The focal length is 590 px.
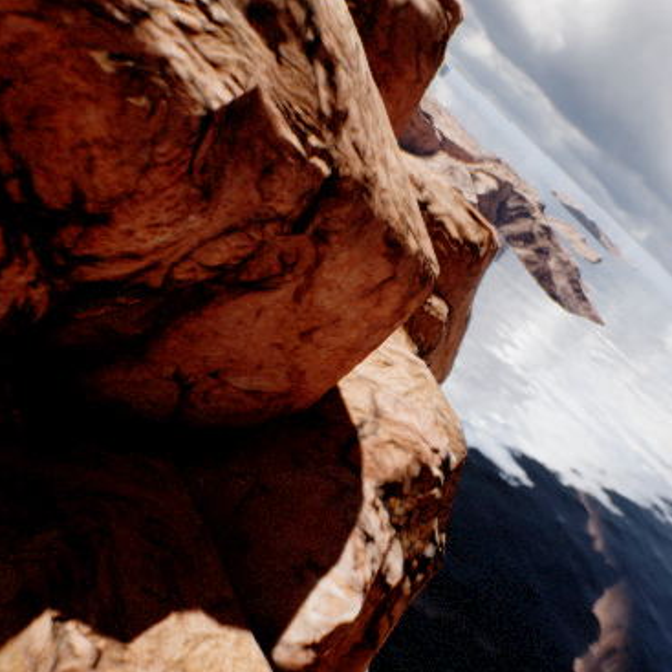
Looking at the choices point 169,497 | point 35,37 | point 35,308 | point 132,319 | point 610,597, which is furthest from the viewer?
point 610,597

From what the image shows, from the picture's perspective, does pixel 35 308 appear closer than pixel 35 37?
No

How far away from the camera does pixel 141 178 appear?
434 inches

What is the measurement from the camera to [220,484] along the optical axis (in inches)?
750

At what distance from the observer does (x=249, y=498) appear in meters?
19.3

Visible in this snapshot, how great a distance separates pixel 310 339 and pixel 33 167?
957cm

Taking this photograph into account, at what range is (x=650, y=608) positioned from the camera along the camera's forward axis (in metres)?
57.0

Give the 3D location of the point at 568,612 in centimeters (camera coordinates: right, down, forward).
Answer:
(2094, 2490, 4817)

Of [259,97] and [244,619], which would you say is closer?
[259,97]

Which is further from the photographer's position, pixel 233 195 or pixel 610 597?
pixel 610 597

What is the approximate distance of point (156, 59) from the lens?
420 inches

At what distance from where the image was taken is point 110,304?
13213 mm

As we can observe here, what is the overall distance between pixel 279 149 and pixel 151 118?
319cm

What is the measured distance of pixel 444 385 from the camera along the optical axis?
65849 mm

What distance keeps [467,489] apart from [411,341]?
23406mm

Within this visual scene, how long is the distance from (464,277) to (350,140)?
2563 cm

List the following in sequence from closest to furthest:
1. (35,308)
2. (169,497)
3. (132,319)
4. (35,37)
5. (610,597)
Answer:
(35,37), (35,308), (169,497), (132,319), (610,597)

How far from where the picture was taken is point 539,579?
4924cm

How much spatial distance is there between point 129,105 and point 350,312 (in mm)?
9842

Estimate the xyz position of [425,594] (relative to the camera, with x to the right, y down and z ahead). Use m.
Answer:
(6.56, 18.70, 40.04)

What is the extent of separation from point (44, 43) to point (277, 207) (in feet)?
17.1

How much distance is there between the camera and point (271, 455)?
2071cm

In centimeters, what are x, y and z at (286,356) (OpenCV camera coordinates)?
(-143, 74, 1877)
